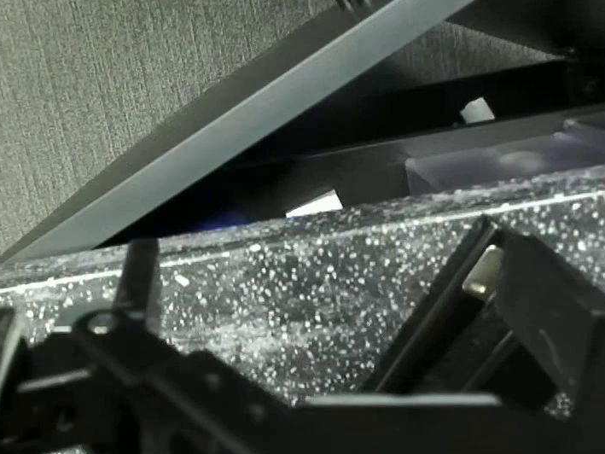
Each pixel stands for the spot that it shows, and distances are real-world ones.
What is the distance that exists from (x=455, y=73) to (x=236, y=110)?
2.825 feet

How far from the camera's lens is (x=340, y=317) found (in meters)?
0.27

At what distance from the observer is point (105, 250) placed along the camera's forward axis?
29.2 centimetres

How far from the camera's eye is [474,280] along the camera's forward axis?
9.86 inches

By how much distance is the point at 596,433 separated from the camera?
0.09 meters

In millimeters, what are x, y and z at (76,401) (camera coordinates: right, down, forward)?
(-40, 31, 109)

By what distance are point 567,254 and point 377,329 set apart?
0.08 m

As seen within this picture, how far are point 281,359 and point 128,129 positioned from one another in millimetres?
886

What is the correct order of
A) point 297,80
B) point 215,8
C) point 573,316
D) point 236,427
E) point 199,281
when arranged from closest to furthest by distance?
point 236,427 < point 573,316 < point 199,281 < point 297,80 < point 215,8

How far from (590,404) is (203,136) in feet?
0.73

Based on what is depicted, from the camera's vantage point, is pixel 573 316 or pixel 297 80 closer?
pixel 573 316

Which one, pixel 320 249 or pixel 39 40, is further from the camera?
pixel 39 40

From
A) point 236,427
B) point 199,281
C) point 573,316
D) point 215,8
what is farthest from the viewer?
point 215,8

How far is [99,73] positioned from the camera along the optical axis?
3.426ft

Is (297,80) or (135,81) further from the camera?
(135,81)

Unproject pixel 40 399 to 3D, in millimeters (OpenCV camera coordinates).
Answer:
(-45, 30, 105)

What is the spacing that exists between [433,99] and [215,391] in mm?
927

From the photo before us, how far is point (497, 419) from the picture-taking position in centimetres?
10.0

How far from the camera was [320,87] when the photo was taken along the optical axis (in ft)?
0.95

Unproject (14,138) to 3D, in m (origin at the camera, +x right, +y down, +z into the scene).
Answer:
(-0.519, -0.159, 1.069)

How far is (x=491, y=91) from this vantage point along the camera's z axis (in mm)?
959

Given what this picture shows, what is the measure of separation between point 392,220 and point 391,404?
0.548 feet

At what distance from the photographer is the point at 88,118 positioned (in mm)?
1065
